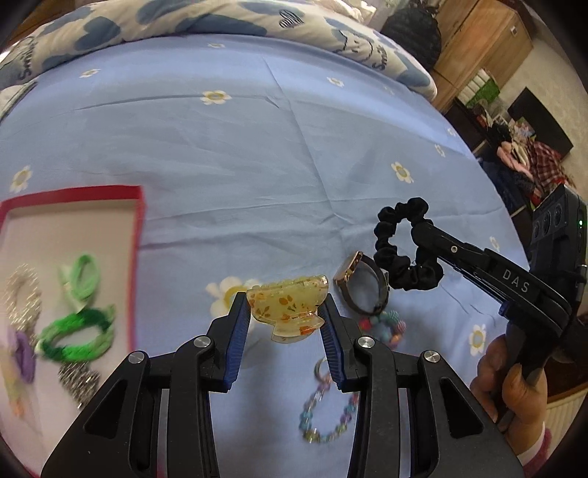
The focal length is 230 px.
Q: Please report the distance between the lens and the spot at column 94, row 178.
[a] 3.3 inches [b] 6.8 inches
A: [b]
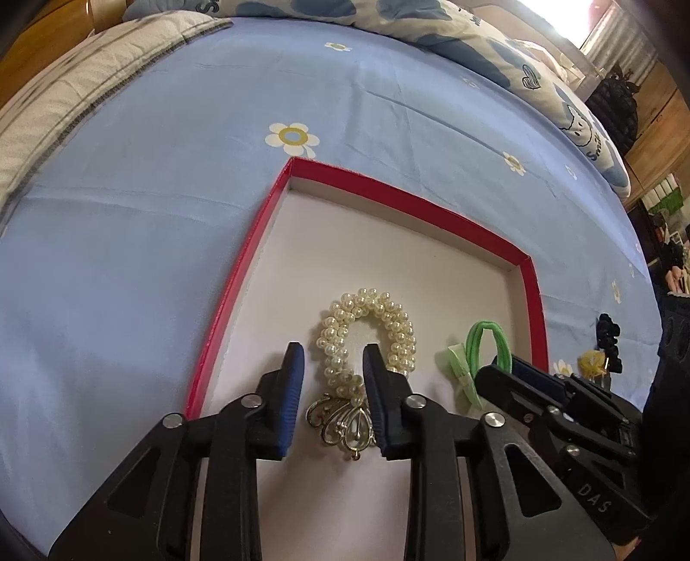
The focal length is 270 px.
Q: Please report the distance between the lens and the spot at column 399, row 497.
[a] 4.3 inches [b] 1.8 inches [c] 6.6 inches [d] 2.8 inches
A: [a]
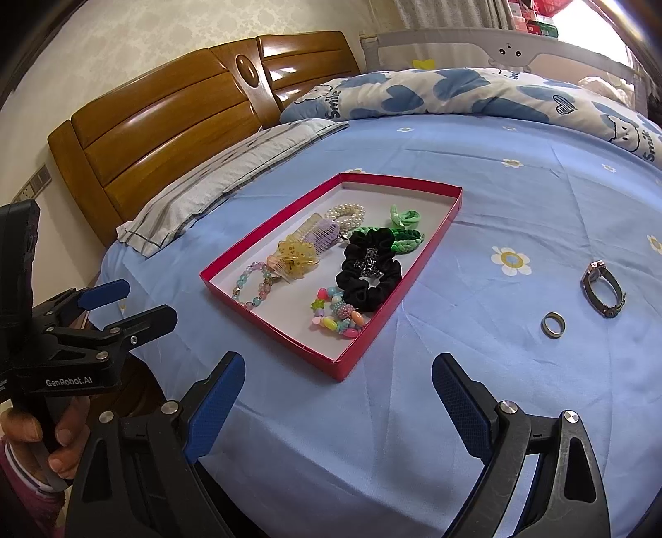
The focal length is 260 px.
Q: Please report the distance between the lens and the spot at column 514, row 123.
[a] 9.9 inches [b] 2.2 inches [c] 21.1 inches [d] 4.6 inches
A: [c]
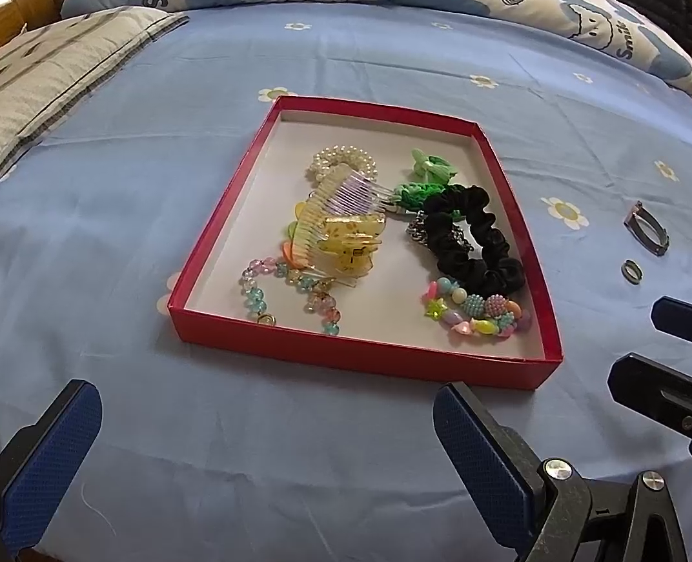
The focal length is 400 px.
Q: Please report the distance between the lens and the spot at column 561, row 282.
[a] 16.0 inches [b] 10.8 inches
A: [b]
